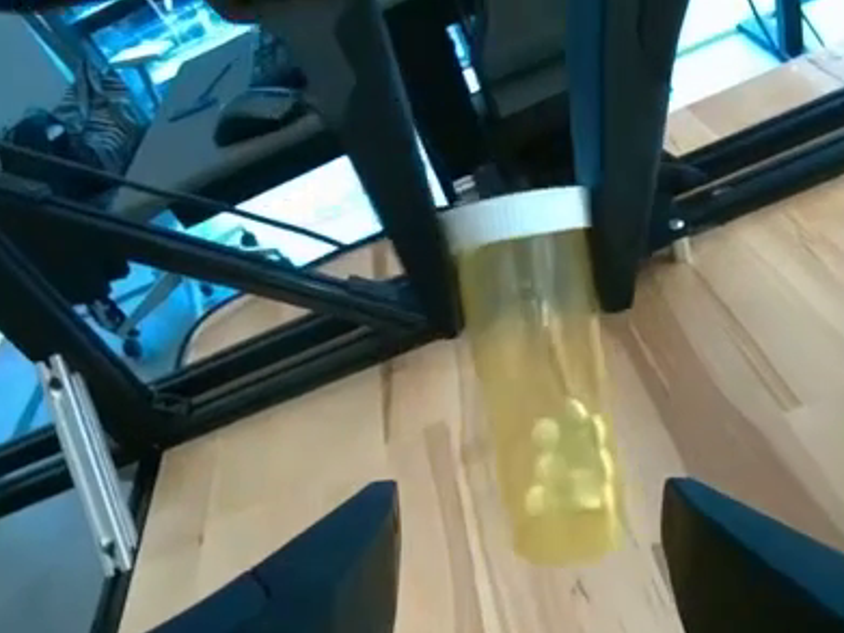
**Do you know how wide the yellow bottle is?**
2.2cm.

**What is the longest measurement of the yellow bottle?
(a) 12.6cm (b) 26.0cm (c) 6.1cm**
c

